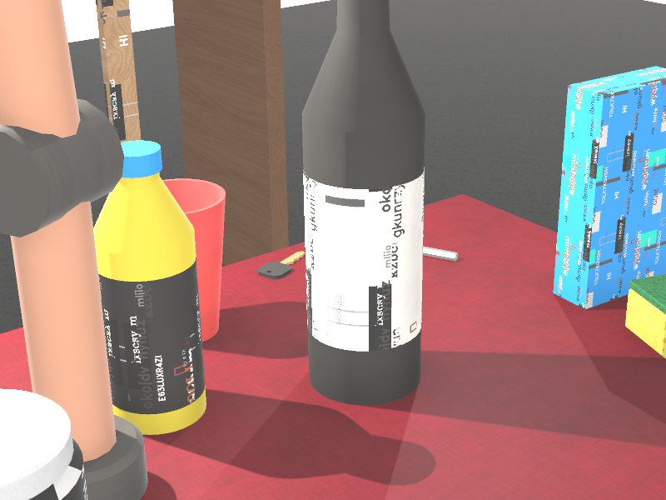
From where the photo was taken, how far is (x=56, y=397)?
1.958 ft

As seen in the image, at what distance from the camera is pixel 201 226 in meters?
0.767

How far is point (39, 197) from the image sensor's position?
0.534m

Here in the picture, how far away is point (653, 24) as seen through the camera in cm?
553.7

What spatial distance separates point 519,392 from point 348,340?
0.403 ft

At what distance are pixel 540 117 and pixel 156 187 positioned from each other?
142.78 inches

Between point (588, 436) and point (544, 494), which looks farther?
point (588, 436)

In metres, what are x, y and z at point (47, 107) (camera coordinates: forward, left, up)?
(0.537, 0.137, 0.068)

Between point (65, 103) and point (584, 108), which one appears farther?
point (584, 108)

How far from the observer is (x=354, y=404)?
2.397 ft

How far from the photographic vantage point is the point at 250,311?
856mm

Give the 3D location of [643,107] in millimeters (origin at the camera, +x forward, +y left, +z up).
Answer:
(809, -225, 103)

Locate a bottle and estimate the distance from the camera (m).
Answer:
(150, 298), 0.664 m

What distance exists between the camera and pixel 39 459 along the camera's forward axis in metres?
0.463

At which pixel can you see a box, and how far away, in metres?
(612, 187), 0.819 metres

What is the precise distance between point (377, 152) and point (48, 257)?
20.4 centimetres

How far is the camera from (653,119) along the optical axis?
0.820 meters

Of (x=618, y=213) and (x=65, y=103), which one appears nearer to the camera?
(x=65, y=103)

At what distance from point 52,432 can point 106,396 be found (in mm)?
133
